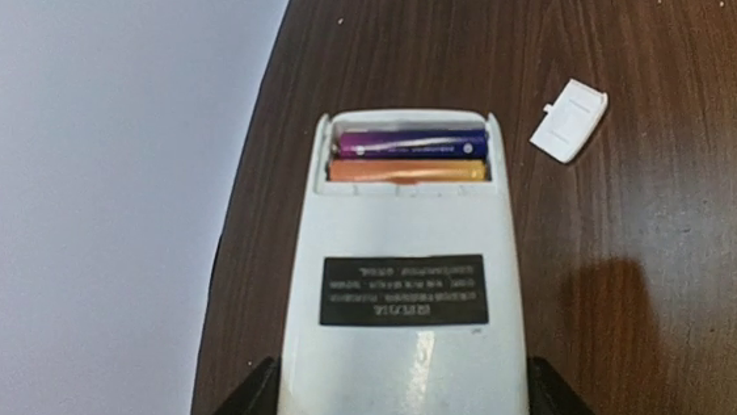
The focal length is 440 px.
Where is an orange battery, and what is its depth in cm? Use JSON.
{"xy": [408, 171], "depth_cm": 11.9}
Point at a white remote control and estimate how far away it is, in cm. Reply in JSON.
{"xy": [405, 298], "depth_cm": 9.3}
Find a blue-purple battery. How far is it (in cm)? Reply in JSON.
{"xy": [412, 143], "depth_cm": 12.7}
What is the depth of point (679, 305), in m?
0.180
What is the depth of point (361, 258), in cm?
10.0
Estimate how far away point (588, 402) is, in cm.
19.2
